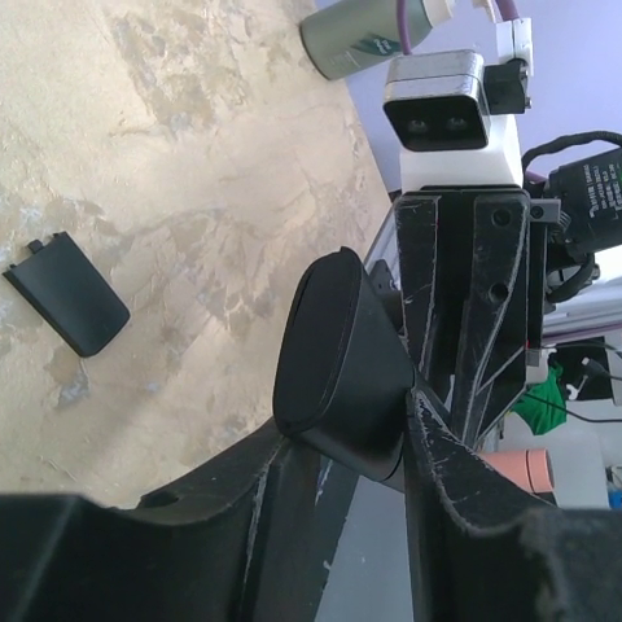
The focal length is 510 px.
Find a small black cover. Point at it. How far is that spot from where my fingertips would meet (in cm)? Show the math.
Where the fingertips would meet: at (360, 398), depth ~ 14.8 cm
Small black cover: at (61, 284), depth ~ 24.7 cm
Forward = object depth - fingertip depth = 24.7 - 14.8 = 9.9 cm
Right of the fingertips ~ -15.3 cm
Down from the fingertips ~ -4.0 cm
Distance = sqrt(forward**2 + right**2 + down**2) = sqrt(9.9**2 + (-15.3)**2 + (-4.0)**2) = 18.7 cm
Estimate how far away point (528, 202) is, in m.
0.222
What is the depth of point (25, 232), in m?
0.241
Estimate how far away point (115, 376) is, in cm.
27.2
